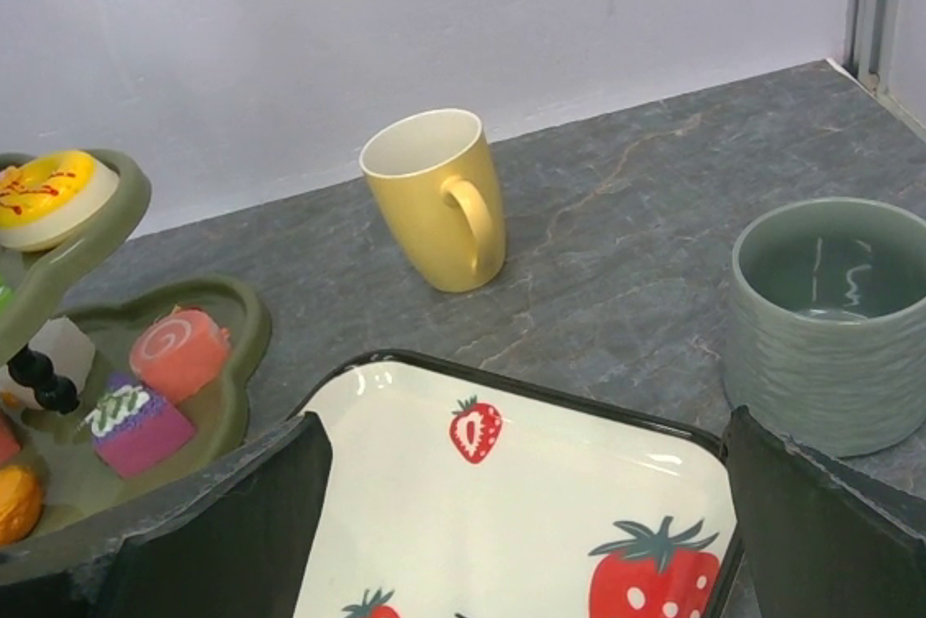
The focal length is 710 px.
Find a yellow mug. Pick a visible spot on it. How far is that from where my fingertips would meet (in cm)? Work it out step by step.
Where the fingertips would meet: pixel (524, 430), depth: about 15.0 cm
Yellow mug: pixel (431, 184), depth: about 41.5 cm
Ahead = object depth - fingertip depth = 41.5 - 15.0 = 26.5 cm
Right of the fingertips: about -5.7 cm
Down from the fingertips: about -11.4 cm
Distance = sqrt(ahead^2 + right^2 + down^2) = sqrt(26.5^2 + (-5.7)^2 + (-11.4)^2) = 29.4 cm
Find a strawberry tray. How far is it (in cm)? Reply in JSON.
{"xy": [523, 556], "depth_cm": 33.3}
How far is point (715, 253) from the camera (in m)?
0.46
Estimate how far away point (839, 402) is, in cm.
30.9
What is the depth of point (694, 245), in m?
0.47
